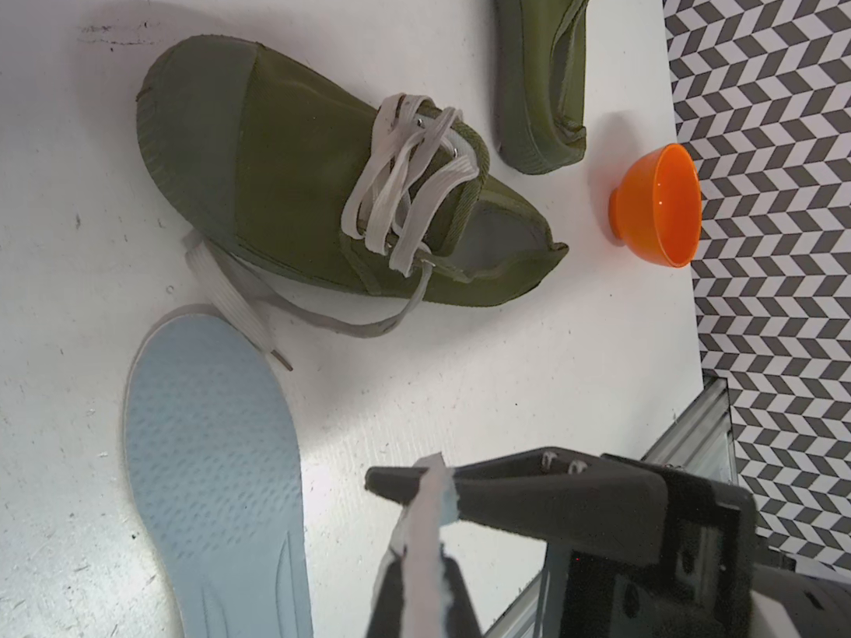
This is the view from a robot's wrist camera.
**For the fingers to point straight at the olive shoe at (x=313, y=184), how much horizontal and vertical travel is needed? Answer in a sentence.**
You'd go 1.2 inches left and 0.5 inches up.

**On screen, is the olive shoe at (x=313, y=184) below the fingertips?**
No.

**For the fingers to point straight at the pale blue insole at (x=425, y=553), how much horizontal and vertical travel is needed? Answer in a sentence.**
You'd go 0.3 inches right and 0.3 inches up.

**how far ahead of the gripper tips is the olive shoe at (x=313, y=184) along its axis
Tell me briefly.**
Approximately 6.4 inches.

